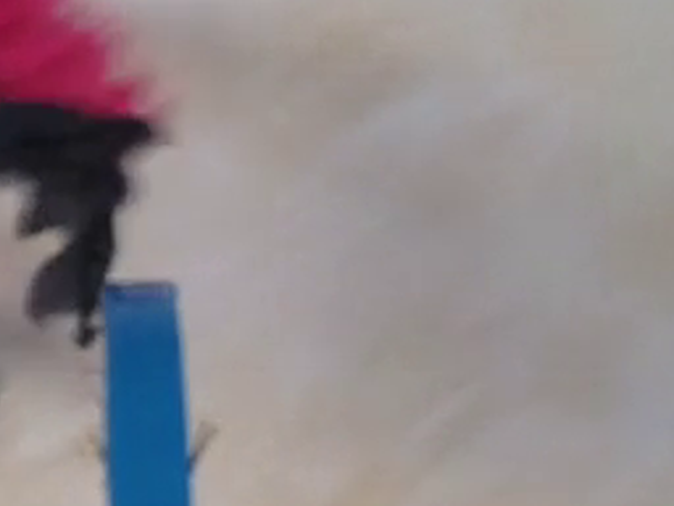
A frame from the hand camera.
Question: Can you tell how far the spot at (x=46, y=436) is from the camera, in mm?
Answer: 259 mm

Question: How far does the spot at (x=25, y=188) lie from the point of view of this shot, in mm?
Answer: 265 mm

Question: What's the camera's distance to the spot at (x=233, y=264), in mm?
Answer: 273 mm

